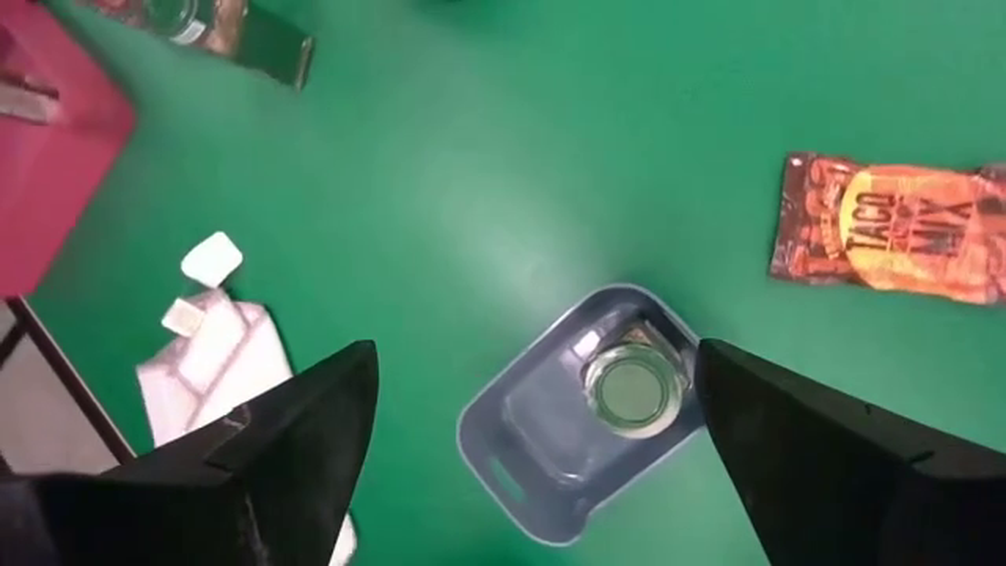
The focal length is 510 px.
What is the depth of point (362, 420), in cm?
9.4
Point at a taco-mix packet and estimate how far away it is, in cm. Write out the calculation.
Location: (893, 225)
Endpoints: (887, 290), (895, 165)
Apparent span = sqrt((895 - 887)**2 + (290 - 165)**2) = 125 px
Actual span ~ 7.1 cm
Distance = focal length * actual span / apparent span = 510 * 7.1 / 125 = 29.0 cm
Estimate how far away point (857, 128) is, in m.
0.297
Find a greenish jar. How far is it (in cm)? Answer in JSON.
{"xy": [632, 390], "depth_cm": 23.6}
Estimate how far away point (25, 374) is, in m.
0.532
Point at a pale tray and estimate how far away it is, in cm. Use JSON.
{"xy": [527, 448], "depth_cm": 35.9}
